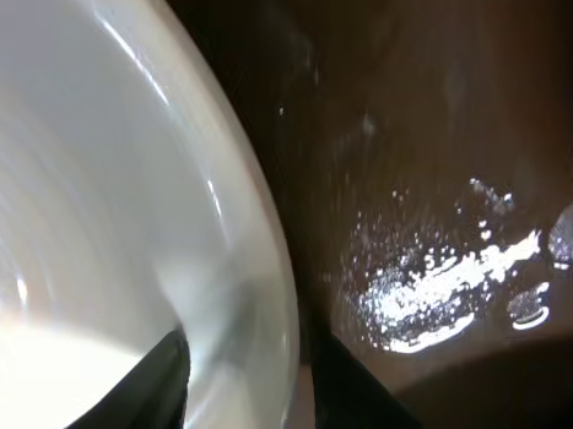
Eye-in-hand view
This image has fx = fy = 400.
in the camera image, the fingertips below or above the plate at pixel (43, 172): below
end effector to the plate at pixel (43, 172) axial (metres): 0.007
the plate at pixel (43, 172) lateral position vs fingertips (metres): 0.043 to the left
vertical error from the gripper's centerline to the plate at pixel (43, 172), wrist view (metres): 0.043 up
